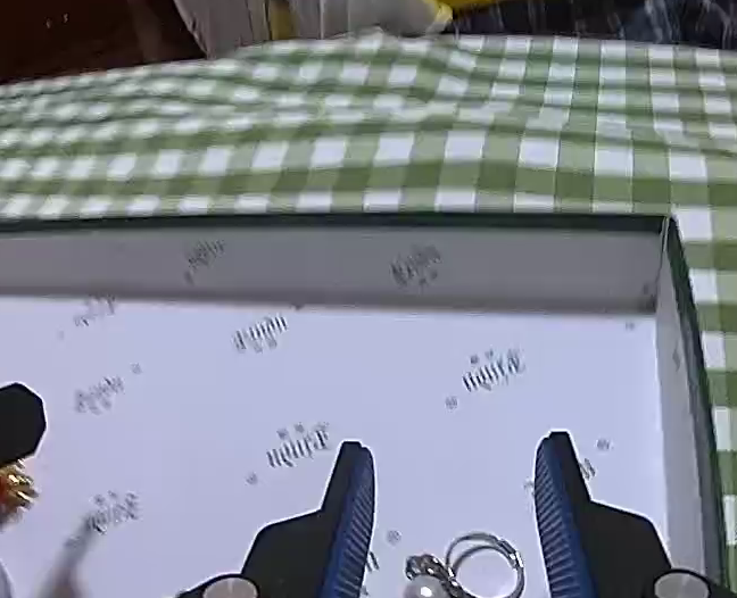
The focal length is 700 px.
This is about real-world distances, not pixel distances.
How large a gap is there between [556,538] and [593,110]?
28.7cm

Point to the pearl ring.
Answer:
(458, 582)

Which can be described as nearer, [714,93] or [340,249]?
[340,249]

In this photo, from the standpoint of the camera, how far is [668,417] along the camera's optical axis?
16.8 centimetres

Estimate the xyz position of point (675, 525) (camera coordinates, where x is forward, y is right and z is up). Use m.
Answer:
(0.146, 0.071, -0.054)

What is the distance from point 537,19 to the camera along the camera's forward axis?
46.5 centimetres

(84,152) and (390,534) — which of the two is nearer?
(390,534)

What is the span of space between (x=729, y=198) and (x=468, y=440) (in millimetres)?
137

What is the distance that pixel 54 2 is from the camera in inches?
71.80

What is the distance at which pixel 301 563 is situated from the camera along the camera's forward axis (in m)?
0.089

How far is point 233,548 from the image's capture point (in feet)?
0.563

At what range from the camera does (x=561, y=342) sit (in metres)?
0.200

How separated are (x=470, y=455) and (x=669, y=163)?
14.4 cm

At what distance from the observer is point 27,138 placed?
37.9 centimetres

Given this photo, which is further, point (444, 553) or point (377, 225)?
point (377, 225)

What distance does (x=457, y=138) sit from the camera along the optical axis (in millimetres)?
269

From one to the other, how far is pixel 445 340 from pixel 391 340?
0.017 m

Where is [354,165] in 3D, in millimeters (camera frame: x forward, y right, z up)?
(278, -6, 54)
